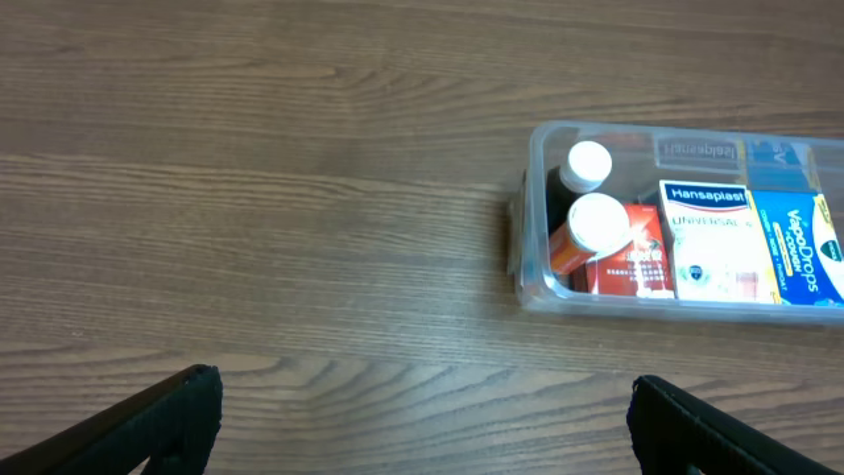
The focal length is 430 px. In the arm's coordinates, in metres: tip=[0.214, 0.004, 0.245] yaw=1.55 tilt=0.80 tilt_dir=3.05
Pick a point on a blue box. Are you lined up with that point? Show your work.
Blue box: pixel (798, 244)
Going straight down, the gripper lands at: (396, 392)
Error right in the picture ≈ 0.340 m
Error up in the picture ≈ 0.120 m
Picture right, in the arm's axes = (cos(yaw), sin(yaw)) = (cos(1.55), sin(1.55)) = (0.021, 1.000)
Picture up, in the arm's axes = (-sin(yaw), cos(yaw)) = (-1.000, 0.021)
Move = error right * picture right + error up * picture up = 0.340 * (0.021, 1.000) + 0.120 * (-1.000, 0.021) = (-0.113, 0.343) m
New position = tip + move = (0.214, 0.004) + (-0.113, 0.343) = (0.101, 0.347) m
Distance to move = sqrt((-0.113)^2 + 0.343^2) = 0.361 m
Lined up (within 0.02 m)? 0.361 >= 0.02, so no
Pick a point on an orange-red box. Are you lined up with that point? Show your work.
Orange-red box: pixel (633, 264)
Going straight down, the gripper lands at: (396, 392)
Error right in the picture ≈ 0.185 m
Error up in the picture ≈ 0.097 m
Picture right, in the arm's axes = (cos(yaw), sin(yaw)) = (cos(1.55), sin(1.55)) = (0.021, 1.000)
Picture up, in the arm's axes = (-sin(yaw), cos(yaw)) = (-1.000, 0.021)
Move = error right * picture right + error up * picture up = 0.185 * (0.021, 1.000) + 0.097 * (-1.000, 0.021) = (-0.093, 0.187) m
New position = tip + move = (0.214, 0.004) + (-0.093, 0.187) = (0.121, 0.191) m
Distance to move = sqrt((-0.093)^2 + 0.187^2) = 0.209 m
Lined up (within 0.02 m)? 0.209 >= 0.02, so no
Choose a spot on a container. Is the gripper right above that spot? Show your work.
Container: pixel (525, 251)
Going straight down, the gripper lands at: (396, 392)
Error right in the picture ≈ 0.090 m
Error up in the picture ≈ 0.097 m
Picture right, in the arm's axes = (cos(yaw), sin(yaw)) = (cos(1.55), sin(1.55)) = (0.021, 1.000)
Picture up, in the arm's axes = (-sin(yaw), cos(yaw)) = (-1.000, 0.021)
Move = error right * picture right + error up * picture up = 0.090 * (0.021, 1.000) + 0.097 * (-1.000, 0.021) = (-0.095, 0.092) m
New position = tip + move = (0.214, 0.004) + (-0.095, 0.092) = (0.119, 0.096) m
Distance to move = sqrt((-0.095)^2 + 0.092^2) = 0.132 m
Lined up (within 0.02 m)? 0.132 >= 0.02, so no
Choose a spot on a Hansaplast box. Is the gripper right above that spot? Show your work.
Hansaplast box: pixel (708, 238)
Going straight down, the gripper lands at: (396, 392)
Error right in the picture ≈ 0.249 m
Error up in the picture ≈ 0.118 m
Picture right, in the arm's axes = (cos(yaw), sin(yaw)) = (cos(1.55), sin(1.55)) = (0.021, 1.000)
Picture up, in the arm's axes = (-sin(yaw), cos(yaw)) = (-1.000, 0.021)
Move = error right * picture right + error up * picture up = 0.249 * (0.021, 1.000) + 0.118 * (-1.000, 0.021) = (-0.113, 0.251) m
New position = tip + move = (0.214, 0.004) + (-0.113, 0.251) = (0.101, 0.255) m
Distance to move = sqrt((-0.113)^2 + 0.251^2) = 0.275 m
Lined up (within 0.02 m)? 0.275 >= 0.02, so no
